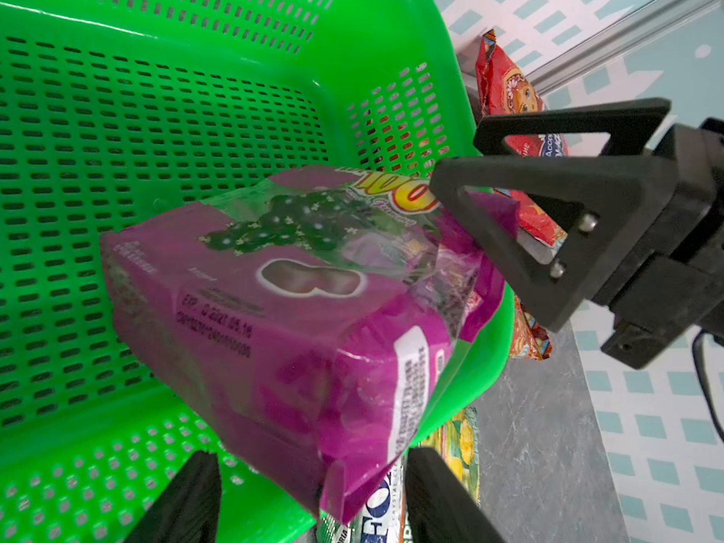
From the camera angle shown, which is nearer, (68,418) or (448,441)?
(68,418)

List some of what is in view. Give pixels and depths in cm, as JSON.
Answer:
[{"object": "purple candy pack", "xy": [260, 314], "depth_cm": 11.1}]

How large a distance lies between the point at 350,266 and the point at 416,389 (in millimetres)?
48

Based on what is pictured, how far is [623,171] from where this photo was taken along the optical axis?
0.143 meters

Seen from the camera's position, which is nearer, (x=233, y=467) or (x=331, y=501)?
(x=331, y=501)

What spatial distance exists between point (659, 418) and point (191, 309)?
700mm

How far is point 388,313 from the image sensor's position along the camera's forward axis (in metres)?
0.116

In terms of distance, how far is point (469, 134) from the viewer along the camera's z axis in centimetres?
26.8

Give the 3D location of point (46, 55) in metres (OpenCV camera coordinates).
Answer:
(-0.165, -0.106, 0.168)

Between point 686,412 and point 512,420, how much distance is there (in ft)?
1.051

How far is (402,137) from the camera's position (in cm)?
29.2

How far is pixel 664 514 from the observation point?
23.99 inches

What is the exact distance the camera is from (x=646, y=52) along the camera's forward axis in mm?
579

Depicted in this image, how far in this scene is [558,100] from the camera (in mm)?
654

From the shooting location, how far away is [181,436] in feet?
0.550

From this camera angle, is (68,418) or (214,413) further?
(68,418)

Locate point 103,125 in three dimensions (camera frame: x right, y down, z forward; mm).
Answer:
(-142, -75, 182)

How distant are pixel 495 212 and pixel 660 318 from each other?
0.222ft
